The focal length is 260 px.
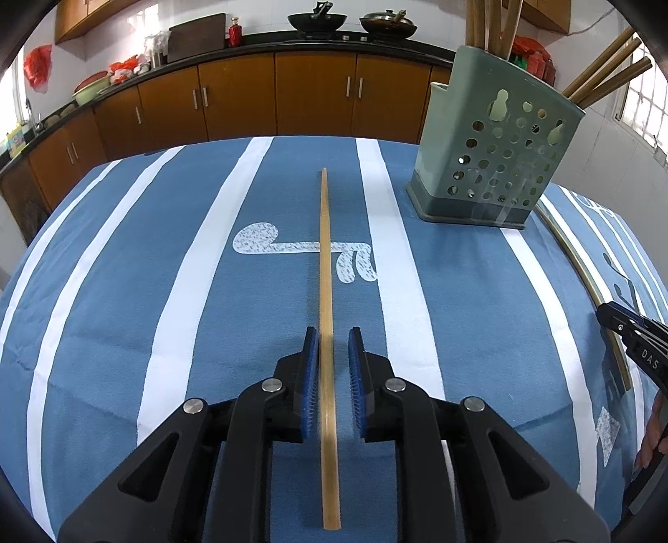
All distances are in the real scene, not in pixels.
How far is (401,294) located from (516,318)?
0.087 m

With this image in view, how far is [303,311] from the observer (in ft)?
0.462

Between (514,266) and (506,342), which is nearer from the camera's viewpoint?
(506,342)

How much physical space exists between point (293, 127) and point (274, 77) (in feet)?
0.945

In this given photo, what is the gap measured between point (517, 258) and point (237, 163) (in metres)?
0.290

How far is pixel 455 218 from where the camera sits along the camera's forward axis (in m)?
0.200

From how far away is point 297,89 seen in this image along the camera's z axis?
0.994 metres

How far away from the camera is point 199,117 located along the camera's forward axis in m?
1.020

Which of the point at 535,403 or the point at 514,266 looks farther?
the point at 514,266

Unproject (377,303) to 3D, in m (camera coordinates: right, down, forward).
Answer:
(0.026, 0.019, 0.147)

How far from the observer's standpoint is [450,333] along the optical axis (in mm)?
136

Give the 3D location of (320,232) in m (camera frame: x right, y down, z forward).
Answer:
(-0.009, -0.027, 0.179)

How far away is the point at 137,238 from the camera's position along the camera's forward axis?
170mm

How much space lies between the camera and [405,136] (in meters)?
1.225

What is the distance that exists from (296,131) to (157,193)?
1.149m

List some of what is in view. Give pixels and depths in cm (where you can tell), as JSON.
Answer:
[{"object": "green perforated holder", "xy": [497, 167], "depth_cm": 15.9}, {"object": "blue striped tablecloth", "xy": [105, 293]}]

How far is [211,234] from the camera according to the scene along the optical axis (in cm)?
17.6

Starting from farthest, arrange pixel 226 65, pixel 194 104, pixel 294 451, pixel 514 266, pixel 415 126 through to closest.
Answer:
pixel 415 126
pixel 194 104
pixel 226 65
pixel 514 266
pixel 294 451
